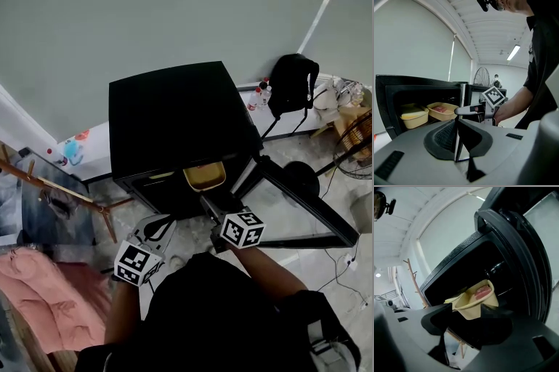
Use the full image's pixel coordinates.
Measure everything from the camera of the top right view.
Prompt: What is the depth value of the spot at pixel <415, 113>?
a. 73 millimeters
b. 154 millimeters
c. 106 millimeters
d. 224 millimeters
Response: b. 154 millimeters

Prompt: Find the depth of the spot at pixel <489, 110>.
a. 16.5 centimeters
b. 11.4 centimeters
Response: a. 16.5 centimeters

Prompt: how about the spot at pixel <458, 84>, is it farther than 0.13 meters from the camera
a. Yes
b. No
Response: a. Yes

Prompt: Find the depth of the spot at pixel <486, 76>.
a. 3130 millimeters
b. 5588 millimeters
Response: a. 3130 millimeters

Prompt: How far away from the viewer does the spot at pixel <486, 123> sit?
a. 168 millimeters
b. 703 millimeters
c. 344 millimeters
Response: a. 168 millimeters

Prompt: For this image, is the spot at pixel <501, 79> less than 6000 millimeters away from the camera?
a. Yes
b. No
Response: a. Yes

